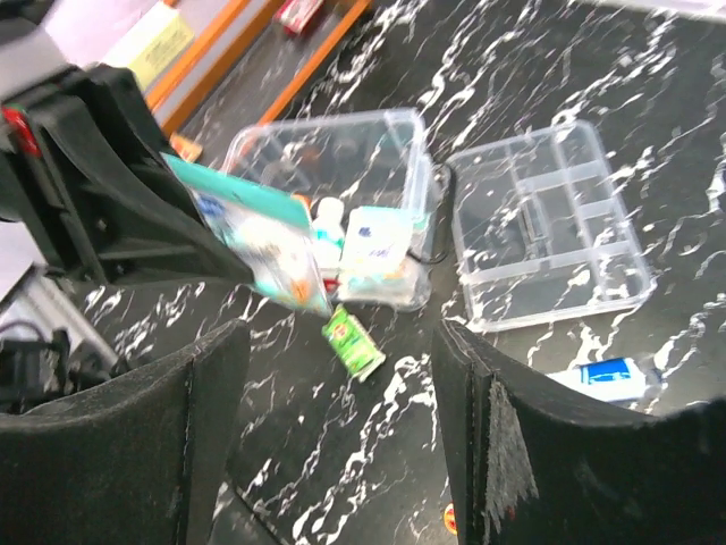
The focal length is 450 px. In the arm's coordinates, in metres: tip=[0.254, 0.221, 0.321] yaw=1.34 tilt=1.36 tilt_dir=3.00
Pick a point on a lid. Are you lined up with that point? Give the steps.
Lid: pixel (548, 249)
Spot straight below the gripper: (472, 435)
Error right in the image ≈ 0.095 m
Error up in the image ≈ 0.169 m
Image right, in the arm's axes = (cos(yaw), sin(yaw)) = (cos(1.34), sin(1.34)) = (0.229, 0.973)
Image up, in the arm's axes = (-sin(yaw), cos(yaw)) = (-0.973, 0.229)
Move = error right · image right + error up · image up = 0.095 · (0.229, 0.973) + 0.169 · (-0.973, 0.229) = (-0.143, 0.131) m
Target = tip + move = (0.254, 0.221) + (-0.143, 0.131) = (0.111, 0.352) m
Distance to move = √((-0.143)² + 0.131²) = 0.194 m
Lined up (within 0.02 m)? 0.194 ≥ 0.02, so no
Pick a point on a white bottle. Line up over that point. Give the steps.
White bottle: pixel (326, 226)
Spot straight below the gripper: (472, 435)
Error right in the image ≈ -0.128 m
Error up in the image ≈ 0.221 m
Image right, in the arm's axes = (cos(yaw), sin(yaw)) = (cos(1.34), sin(1.34)) = (0.229, 0.973)
Image up, in the arm's axes = (-sin(yaw), cos(yaw)) = (-0.973, 0.229)
Move = error right · image right + error up · image up = -0.128 · (0.229, 0.973) + 0.221 · (-0.973, 0.229) = (-0.244, -0.074) m
Target = tip + move = (0.254, 0.221) + (-0.244, -0.074) = (0.010, 0.147) m
Distance to move = √((-0.244)² + (-0.074)²) = 0.255 m
Lined up before the move (within 0.02 m)? 0.255 ≥ 0.02, so no
